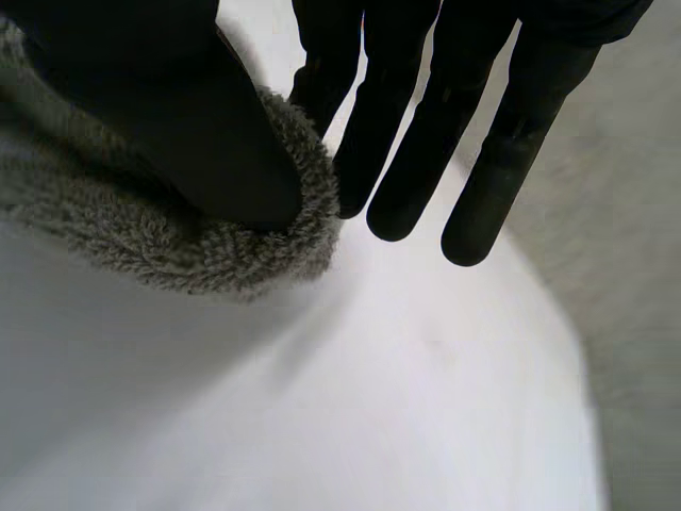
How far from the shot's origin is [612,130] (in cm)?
53.9

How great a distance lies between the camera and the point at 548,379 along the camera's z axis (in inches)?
17.23

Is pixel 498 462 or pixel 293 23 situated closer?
pixel 498 462

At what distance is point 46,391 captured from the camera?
12.9 centimetres

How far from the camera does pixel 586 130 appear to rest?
55.1 centimetres

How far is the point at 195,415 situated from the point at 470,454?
0.192 m

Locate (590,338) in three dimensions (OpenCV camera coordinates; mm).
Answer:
(389, 132, 639)

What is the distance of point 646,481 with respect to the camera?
0.674 metres

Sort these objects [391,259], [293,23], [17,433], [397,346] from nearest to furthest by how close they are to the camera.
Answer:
[17,433] < [397,346] < [391,259] < [293,23]

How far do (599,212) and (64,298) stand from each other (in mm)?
634

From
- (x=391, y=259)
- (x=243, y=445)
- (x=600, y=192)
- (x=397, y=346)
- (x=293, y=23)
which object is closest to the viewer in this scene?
(x=243, y=445)

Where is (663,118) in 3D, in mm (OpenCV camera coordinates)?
(403, -165, 512)

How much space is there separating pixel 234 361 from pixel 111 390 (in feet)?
0.169

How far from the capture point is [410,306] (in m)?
0.308

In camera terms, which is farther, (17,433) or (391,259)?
(391,259)

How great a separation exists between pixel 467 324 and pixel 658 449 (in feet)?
1.778

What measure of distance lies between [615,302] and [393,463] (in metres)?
0.543

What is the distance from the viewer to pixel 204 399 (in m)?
0.164

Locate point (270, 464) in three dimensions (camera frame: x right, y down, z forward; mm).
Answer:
(-27, 86, 170)

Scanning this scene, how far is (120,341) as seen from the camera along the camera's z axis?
0.152 m

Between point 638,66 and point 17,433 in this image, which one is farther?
point 638,66

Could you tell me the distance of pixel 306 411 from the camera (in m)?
0.196
